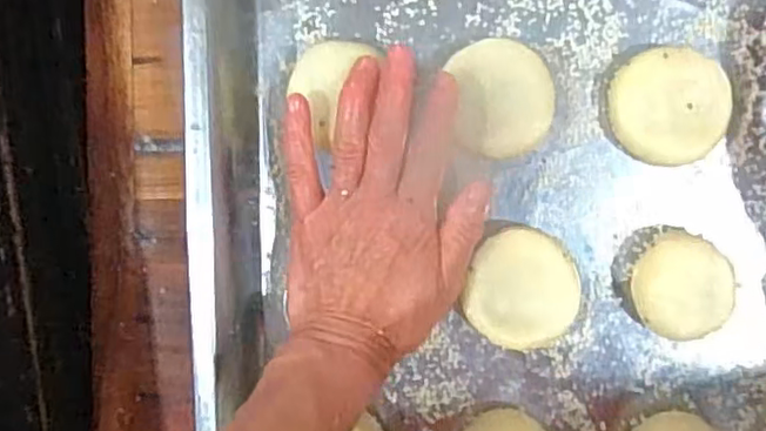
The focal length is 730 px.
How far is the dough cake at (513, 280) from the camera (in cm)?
38.1
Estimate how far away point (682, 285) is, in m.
0.359
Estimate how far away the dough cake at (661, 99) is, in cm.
37.2
